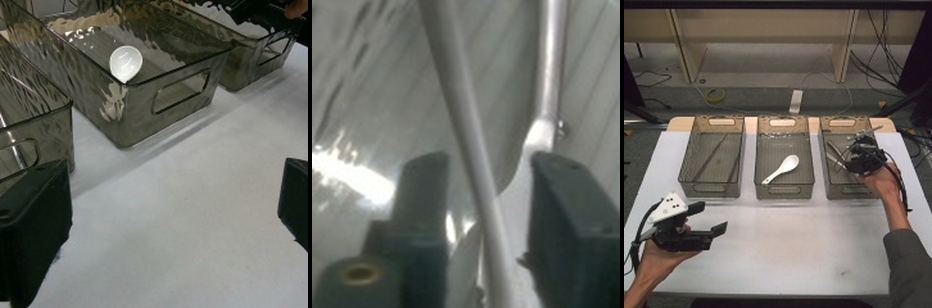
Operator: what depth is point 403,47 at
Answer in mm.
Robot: 194 millimetres
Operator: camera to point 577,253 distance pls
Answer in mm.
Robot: 77 millimetres
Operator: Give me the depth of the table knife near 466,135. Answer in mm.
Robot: 183 millimetres
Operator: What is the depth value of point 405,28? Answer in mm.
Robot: 196 millimetres
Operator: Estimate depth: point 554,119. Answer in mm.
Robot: 188 millimetres
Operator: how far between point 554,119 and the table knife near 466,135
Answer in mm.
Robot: 34 millimetres
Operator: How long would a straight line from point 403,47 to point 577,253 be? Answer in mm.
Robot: 136 millimetres
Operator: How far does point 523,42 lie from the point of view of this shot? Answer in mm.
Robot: 204 millimetres
